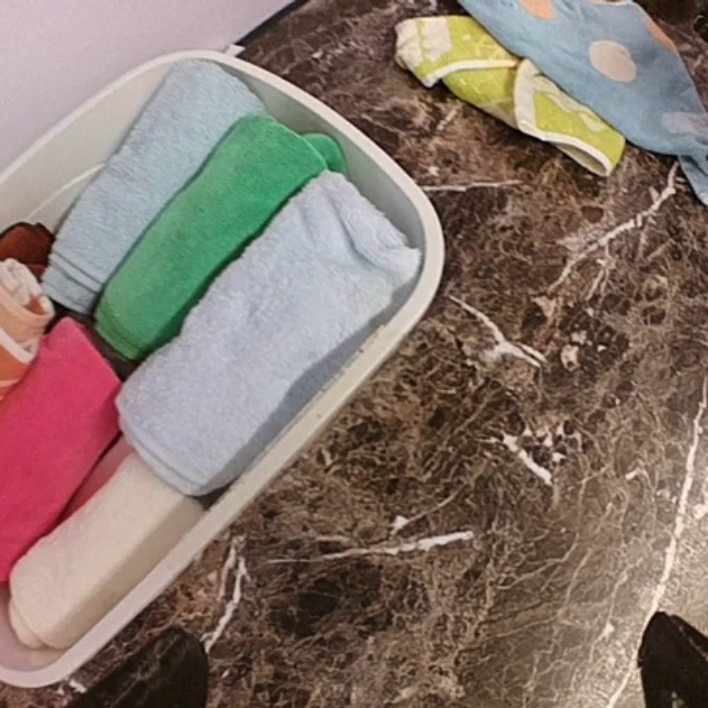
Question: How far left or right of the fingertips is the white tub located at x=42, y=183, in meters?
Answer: 0.259 m to the left

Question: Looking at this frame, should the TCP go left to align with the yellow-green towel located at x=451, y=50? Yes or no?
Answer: no

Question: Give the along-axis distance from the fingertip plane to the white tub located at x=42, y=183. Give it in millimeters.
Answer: ~256 mm

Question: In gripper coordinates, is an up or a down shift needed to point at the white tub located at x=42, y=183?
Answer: up

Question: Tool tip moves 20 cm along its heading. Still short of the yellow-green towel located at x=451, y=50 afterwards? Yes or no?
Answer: yes

